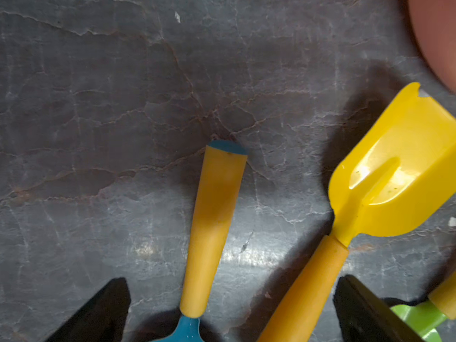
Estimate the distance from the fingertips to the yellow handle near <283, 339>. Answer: That's about 8.2cm.
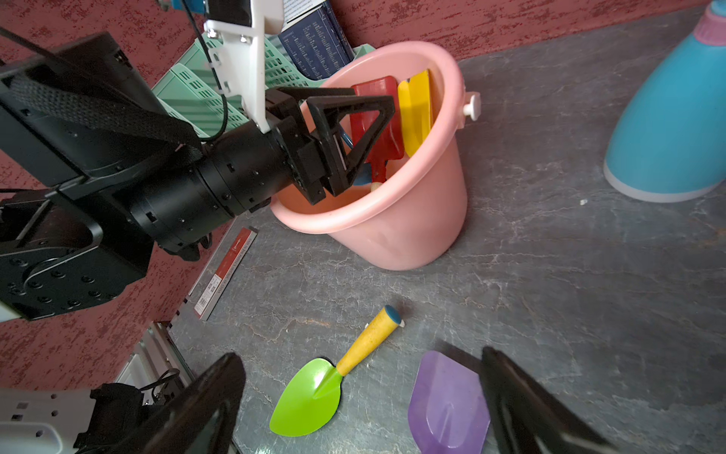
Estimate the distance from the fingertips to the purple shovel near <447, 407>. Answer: That's about 21.9cm.
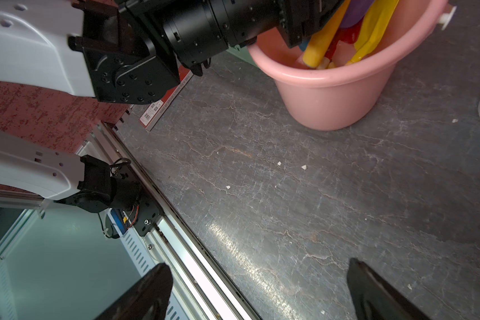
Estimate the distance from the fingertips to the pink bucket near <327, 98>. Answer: That's about 21.1cm.
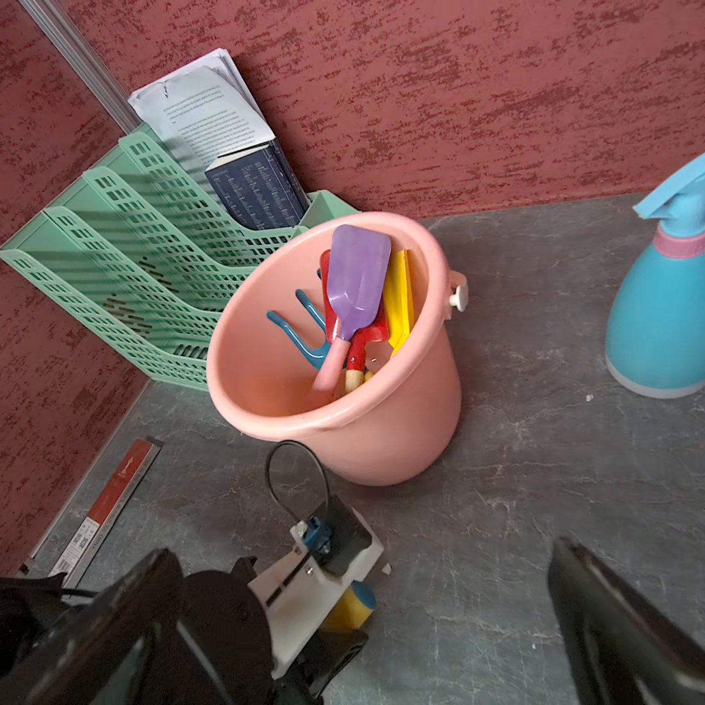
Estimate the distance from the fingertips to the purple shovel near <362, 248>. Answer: That's about 30.7cm.
